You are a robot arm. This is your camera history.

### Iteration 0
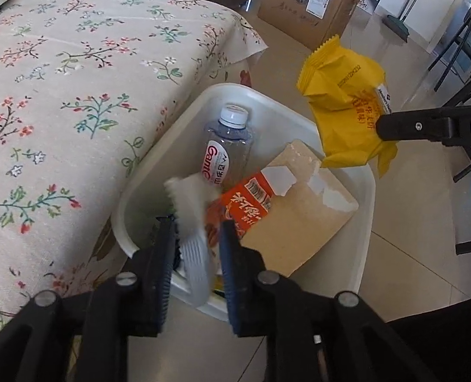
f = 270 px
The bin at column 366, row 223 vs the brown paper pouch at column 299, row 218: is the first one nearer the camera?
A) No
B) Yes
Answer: B)
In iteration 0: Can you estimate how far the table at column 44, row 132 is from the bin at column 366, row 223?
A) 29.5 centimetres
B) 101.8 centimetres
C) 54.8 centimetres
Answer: A)
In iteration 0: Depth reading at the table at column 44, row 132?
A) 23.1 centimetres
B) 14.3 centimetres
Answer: B)

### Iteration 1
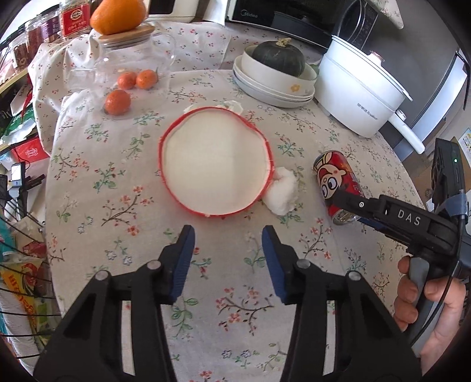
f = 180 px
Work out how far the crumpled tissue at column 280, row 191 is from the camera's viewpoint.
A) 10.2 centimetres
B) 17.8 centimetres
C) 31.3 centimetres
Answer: B)
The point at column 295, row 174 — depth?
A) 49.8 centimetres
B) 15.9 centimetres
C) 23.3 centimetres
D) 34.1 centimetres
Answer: C)
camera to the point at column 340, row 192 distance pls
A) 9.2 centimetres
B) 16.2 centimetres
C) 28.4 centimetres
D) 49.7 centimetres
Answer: B)
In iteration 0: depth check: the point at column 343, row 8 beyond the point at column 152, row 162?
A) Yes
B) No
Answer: A)

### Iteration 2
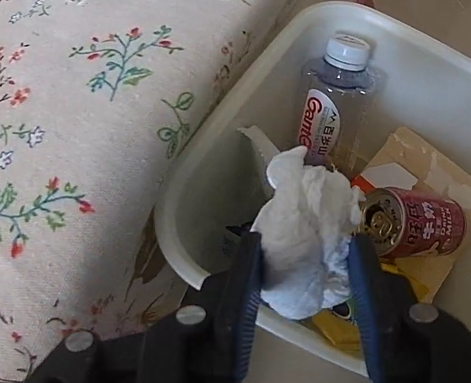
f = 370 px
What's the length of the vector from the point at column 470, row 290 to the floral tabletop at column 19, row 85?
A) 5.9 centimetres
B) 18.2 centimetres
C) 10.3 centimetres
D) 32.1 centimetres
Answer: D)
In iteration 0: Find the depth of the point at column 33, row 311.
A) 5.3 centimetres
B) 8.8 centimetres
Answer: A)
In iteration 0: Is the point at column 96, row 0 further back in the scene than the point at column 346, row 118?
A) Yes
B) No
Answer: A)
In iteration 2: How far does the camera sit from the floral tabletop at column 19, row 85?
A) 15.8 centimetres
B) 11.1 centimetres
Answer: A)
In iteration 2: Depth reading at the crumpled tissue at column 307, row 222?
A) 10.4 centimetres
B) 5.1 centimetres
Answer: A)
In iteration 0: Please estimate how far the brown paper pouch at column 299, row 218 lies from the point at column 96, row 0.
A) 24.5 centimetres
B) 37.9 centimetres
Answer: B)
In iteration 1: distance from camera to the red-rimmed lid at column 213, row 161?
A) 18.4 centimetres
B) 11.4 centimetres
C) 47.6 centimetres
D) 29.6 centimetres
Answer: A)
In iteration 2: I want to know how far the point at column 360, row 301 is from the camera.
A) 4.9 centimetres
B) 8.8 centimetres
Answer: B)
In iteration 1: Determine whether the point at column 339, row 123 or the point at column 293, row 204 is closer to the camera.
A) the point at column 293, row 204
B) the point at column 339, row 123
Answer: A)
